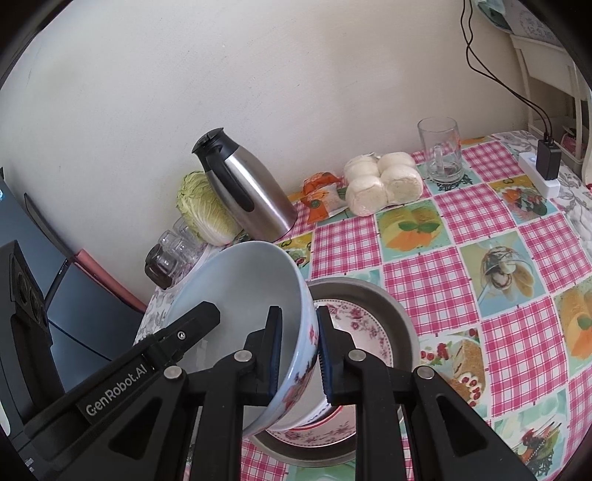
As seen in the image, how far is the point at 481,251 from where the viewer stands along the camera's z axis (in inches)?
9.81

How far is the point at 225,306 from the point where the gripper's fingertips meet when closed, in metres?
0.054

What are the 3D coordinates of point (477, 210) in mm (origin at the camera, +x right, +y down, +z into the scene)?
(304, -73, 283)

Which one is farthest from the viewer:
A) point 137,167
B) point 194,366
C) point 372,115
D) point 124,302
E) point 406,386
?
point 124,302

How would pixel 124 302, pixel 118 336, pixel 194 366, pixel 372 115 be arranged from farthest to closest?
pixel 124 302
pixel 118 336
pixel 372 115
pixel 194 366

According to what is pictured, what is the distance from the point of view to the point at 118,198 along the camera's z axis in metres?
0.709

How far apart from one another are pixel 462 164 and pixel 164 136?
30.79 inches

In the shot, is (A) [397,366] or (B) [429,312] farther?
(B) [429,312]

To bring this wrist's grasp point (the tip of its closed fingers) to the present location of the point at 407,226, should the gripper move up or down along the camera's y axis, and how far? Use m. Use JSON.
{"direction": "up", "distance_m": 0.084}

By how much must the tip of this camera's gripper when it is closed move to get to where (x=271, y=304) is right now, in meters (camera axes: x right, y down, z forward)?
(-0.016, -0.006, 0.008)

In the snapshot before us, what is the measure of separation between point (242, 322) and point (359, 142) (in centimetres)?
53.0

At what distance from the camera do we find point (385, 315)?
228 mm

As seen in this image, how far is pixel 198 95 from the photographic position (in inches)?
17.18

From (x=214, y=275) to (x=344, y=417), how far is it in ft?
0.647

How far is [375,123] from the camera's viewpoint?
1.526ft

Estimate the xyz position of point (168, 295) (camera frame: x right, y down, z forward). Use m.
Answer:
(-0.402, 0.130, 0.632)

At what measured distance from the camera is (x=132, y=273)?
3.775 ft

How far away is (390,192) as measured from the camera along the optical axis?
0.366 m

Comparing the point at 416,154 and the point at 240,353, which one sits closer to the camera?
the point at 240,353

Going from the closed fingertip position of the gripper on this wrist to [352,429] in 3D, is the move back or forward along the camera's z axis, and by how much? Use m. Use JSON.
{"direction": "forward", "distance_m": 0.035}

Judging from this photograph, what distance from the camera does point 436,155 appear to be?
29.5 centimetres

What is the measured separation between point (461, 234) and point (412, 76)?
387mm

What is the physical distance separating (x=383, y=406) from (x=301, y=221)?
47.8 cm

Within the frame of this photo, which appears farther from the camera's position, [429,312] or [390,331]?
[429,312]

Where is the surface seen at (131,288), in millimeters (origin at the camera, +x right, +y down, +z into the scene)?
(-1178, 246, 1314)

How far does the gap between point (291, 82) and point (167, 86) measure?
1.107ft

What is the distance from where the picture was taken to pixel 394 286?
0.300 meters
